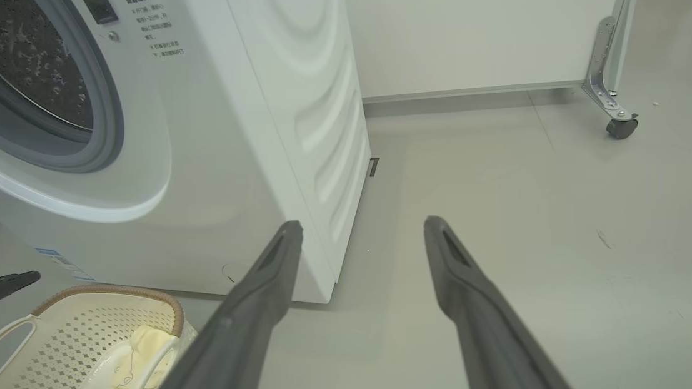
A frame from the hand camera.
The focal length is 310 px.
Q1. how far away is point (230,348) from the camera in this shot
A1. 0.070 meters from the camera.

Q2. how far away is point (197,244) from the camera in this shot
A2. 0.461 meters from the camera.

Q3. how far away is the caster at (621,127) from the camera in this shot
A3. 0.680 meters from the camera.

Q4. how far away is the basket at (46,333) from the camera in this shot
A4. 0.487 meters from the camera.

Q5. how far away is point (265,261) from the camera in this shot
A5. 0.095 meters from the camera.

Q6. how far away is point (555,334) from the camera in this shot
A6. 0.424 meters from the camera.

